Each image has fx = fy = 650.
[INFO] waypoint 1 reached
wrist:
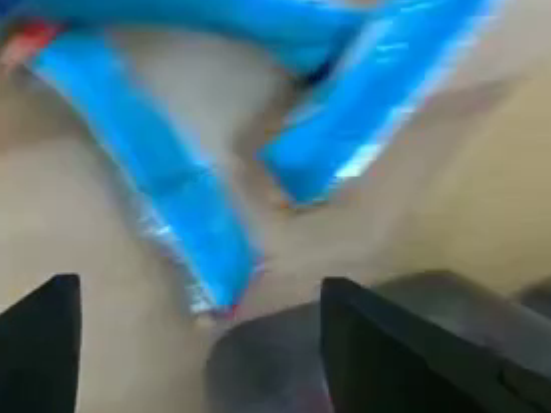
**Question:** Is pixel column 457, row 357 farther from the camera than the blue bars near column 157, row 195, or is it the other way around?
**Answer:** the blue bars near column 157, row 195

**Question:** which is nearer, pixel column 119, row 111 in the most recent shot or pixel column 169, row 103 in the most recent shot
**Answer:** pixel column 119, row 111 in the most recent shot

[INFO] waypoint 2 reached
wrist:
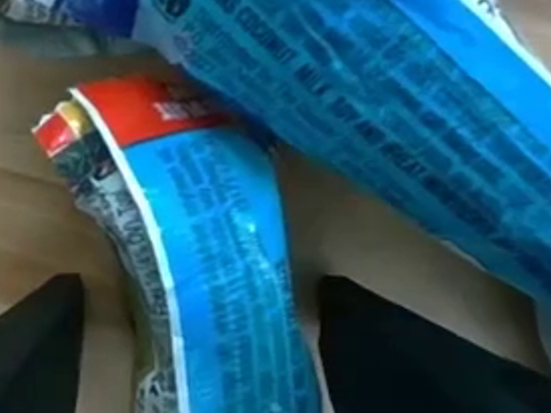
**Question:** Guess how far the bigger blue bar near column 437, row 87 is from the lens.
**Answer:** 7.3 centimeters

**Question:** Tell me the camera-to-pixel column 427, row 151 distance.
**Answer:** 7.8 centimeters

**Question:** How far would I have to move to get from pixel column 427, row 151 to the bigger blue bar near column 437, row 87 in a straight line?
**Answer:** 0.8 centimeters

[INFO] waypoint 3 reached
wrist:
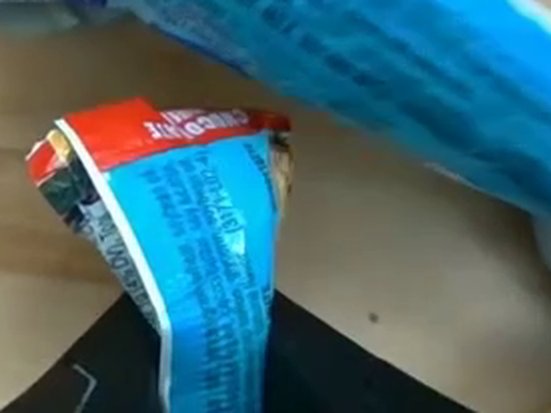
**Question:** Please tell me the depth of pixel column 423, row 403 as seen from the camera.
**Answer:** 6.9 centimeters

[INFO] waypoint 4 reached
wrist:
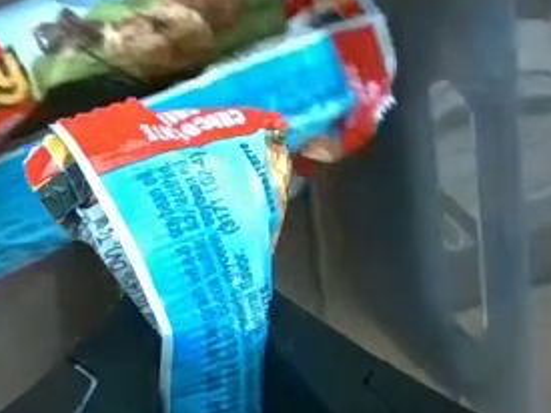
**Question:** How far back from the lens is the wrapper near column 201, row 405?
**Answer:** 8.0 centimeters

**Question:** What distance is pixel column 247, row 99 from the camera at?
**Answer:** 13.9 centimeters

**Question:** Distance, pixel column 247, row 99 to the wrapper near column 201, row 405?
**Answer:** 7.5 centimeters

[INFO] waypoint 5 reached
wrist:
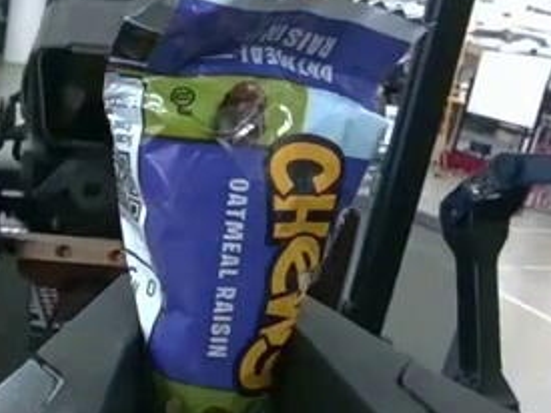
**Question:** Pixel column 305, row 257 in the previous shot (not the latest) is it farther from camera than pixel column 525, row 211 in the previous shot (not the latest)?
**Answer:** no

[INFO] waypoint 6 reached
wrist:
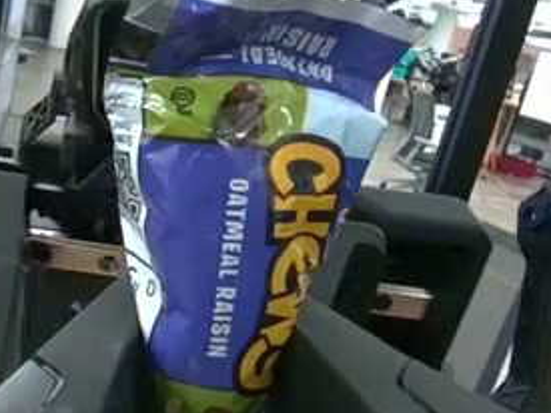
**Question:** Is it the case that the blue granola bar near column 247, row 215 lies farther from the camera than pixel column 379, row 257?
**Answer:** no

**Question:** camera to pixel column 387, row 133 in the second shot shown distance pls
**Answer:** 7.7 centimeters

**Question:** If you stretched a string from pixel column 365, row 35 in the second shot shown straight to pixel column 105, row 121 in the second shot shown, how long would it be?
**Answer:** 3.1 centimeters

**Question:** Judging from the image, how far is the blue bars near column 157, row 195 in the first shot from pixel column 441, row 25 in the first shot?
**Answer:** 11.2 centimeters

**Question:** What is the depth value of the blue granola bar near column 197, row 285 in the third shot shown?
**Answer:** 7.8 centimeters

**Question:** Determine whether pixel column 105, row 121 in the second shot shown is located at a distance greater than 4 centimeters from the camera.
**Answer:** yes

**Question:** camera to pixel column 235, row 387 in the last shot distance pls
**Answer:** 8.4 centimeters

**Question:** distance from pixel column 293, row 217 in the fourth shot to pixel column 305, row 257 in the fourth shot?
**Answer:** 1.4 centimeters

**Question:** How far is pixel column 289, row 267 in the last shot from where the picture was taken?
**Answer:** 8.2 centimeters

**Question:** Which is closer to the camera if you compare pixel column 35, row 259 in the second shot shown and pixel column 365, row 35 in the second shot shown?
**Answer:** pixel column 365, row 35 in the second shot shown

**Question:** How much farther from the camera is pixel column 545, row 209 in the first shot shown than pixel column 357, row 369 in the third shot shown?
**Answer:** 23.6 centimeters

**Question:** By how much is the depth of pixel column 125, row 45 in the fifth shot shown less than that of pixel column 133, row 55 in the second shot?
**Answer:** 2.5 centimeters

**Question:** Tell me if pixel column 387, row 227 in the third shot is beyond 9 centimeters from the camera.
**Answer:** yes

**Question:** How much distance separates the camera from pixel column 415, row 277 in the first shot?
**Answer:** 29.7 centimeters

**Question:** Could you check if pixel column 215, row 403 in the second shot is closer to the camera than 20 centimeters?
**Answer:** yes

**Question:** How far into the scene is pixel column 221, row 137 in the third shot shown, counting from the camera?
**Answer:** 8.4 centimeters

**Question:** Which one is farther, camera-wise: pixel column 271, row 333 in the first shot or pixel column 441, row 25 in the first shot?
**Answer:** pixel column 271, row 333 in the first shot

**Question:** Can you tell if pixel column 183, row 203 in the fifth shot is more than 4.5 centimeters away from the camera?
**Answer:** yes

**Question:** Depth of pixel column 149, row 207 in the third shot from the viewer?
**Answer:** 7.7 centimeters

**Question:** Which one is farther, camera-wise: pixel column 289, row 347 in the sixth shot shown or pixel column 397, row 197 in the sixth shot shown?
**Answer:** pixel column 397, row 197 in the sixth shot shown

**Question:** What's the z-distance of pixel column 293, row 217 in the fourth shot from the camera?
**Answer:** 20.0 centimeters

